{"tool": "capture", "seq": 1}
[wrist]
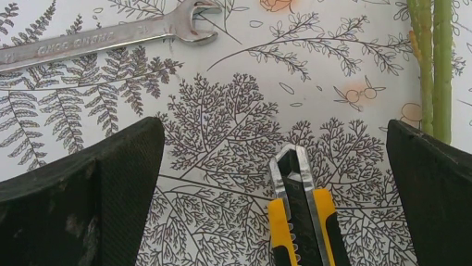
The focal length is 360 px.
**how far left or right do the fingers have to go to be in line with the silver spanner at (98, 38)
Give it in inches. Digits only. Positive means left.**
+3.7

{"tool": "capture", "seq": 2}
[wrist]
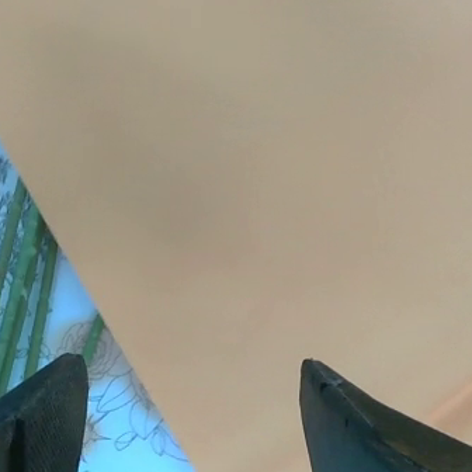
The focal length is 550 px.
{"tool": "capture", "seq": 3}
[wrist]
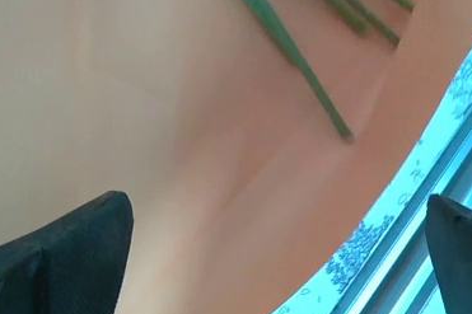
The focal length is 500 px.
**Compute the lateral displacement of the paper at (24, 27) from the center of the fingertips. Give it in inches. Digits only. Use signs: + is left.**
+4.4

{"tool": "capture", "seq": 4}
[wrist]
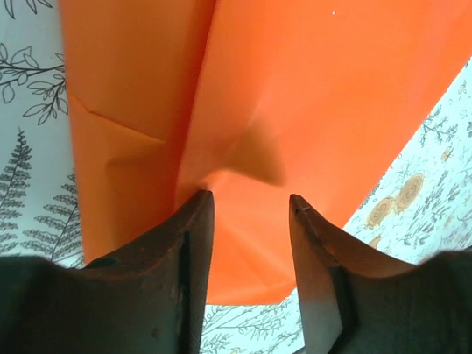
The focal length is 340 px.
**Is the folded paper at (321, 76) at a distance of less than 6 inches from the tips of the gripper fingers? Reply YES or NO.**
YES

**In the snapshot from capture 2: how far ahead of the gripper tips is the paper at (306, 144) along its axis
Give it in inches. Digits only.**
6.5

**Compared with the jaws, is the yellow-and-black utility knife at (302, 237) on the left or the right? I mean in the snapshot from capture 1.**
right

